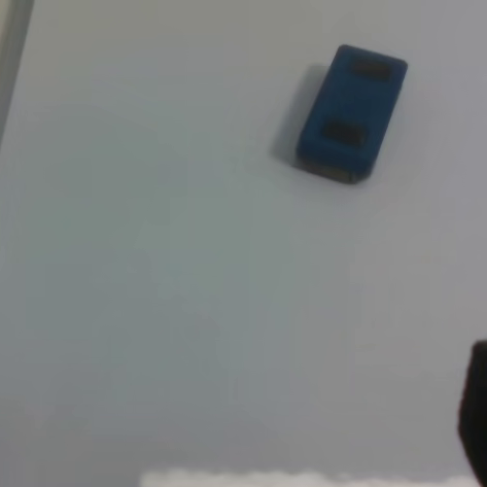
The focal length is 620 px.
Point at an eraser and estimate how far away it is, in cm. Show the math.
Pixel: (351, 111)
Endpoints: (327, 177), (371, 51)
Apparent size = sqrt((371 - 327)**2 + (177 - 51)**2) = 133 px
Real size ~ 10.3 cm
Distance from the camera = focal length * real size / apparent size = 620 * 10.3 / 133 = 48.0 cm
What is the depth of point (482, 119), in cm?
47.3
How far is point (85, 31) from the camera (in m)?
0.520
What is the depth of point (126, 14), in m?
0.526
